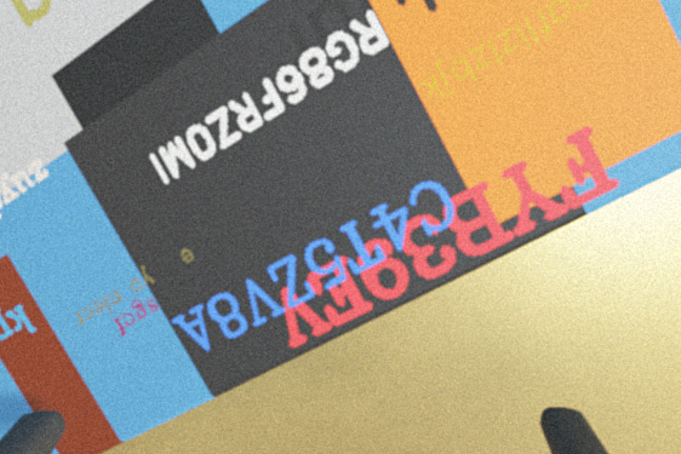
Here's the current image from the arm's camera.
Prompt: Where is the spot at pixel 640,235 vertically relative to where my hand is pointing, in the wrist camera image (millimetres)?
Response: up by 22 millimetres

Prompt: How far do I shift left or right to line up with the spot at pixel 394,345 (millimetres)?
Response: right by 19 millimetres

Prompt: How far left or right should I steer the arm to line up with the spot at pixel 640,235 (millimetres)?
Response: right by 69 millimetres

